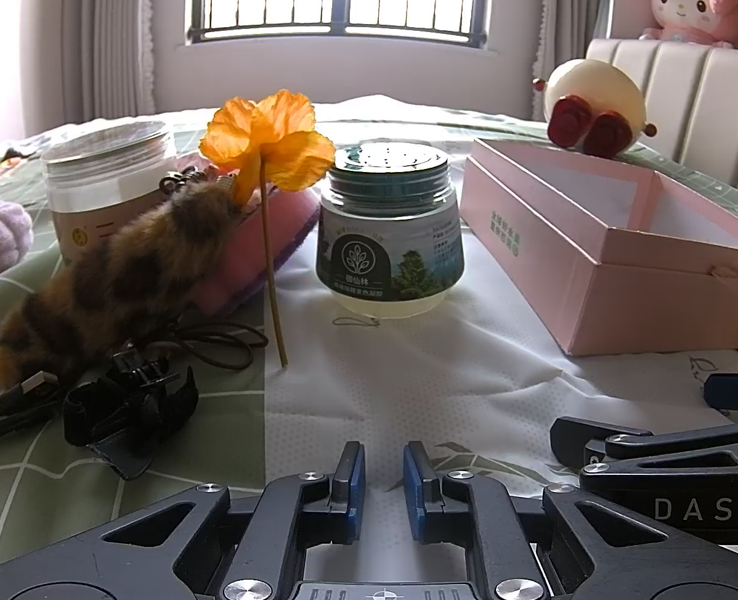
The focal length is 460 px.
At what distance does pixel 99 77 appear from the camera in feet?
5.510

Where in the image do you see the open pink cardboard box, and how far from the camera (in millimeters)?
[628, 247], 184 millimeters

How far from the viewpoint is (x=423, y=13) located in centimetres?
187.7

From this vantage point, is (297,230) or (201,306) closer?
(201,306)

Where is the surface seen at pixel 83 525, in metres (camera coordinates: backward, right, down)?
(-0.108, -0.088, 0.065)

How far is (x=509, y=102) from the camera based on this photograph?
2.029m

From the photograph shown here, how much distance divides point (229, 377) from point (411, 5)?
87.35 inches

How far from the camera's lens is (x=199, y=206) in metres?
0.185

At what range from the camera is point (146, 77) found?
1754 millimetres

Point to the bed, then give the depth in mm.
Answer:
(443, 383), 193 mm

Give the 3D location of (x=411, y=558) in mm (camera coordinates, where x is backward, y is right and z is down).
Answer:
(-116, 12, 73)

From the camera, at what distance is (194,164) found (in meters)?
0.217

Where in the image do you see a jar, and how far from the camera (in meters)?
(390, 235), 0.220 meters

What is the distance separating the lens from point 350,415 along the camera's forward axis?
6.81 inches

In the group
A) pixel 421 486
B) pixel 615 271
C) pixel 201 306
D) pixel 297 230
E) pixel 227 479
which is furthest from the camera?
pixel 297 230

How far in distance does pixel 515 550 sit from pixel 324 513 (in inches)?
1.66

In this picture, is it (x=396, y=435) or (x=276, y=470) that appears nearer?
(x=276, y=470)

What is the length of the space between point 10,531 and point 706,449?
207 mm

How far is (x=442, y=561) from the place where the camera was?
0.116 m

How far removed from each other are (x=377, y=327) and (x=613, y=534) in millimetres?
169
